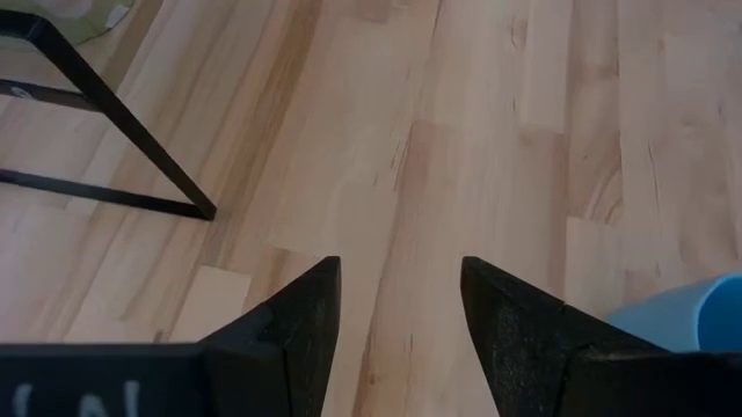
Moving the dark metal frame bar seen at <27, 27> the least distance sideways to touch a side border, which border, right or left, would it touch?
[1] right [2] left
[2]
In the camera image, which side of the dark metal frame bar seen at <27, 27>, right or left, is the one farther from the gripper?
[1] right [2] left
[2]
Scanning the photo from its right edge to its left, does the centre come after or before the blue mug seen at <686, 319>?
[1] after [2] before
[1]
